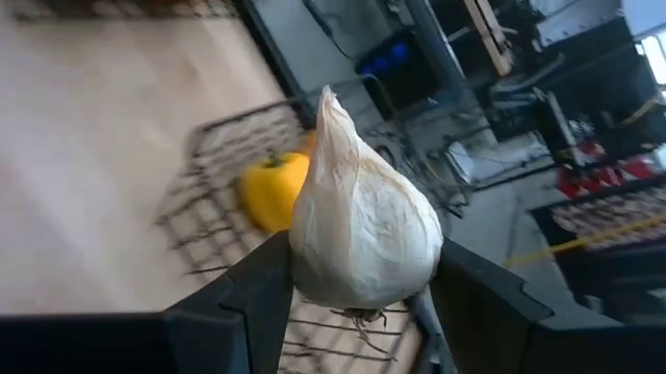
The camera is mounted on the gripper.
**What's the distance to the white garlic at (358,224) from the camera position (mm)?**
approximately 86 mm

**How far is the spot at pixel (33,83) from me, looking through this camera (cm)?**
approximately 25.4 cm

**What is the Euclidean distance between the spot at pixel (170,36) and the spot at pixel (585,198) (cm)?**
approximately 555.3 cm

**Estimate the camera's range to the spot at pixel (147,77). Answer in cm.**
approximately 32.4 cm

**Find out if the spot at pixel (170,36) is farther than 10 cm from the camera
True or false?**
true

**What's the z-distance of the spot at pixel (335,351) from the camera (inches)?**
approximately 15.4 in

